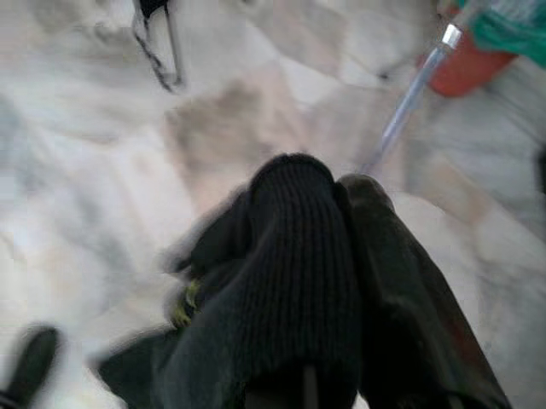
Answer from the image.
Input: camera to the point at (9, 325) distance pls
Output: 0.598 meters.
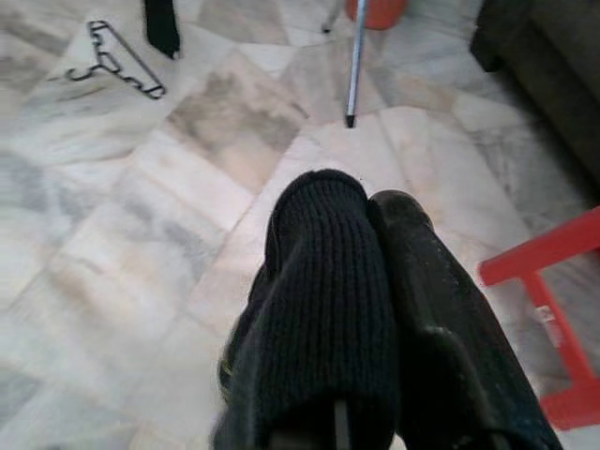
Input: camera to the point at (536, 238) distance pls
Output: 0.708 meters.
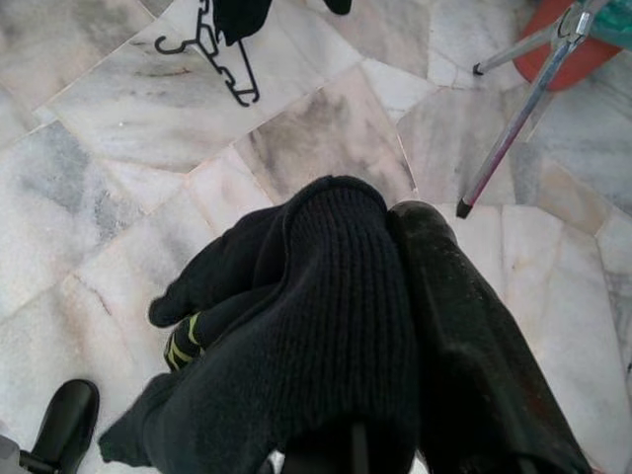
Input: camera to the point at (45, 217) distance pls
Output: 0.678 meters.
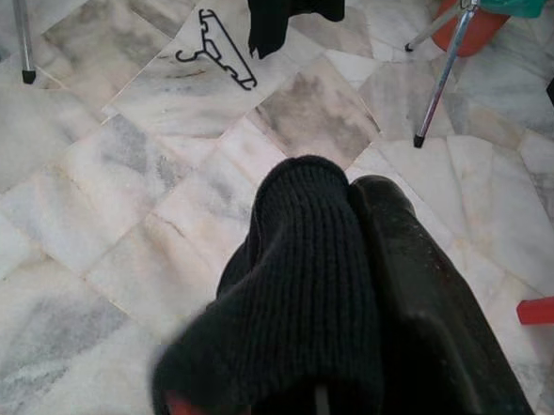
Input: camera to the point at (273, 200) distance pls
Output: 0.077 meters.
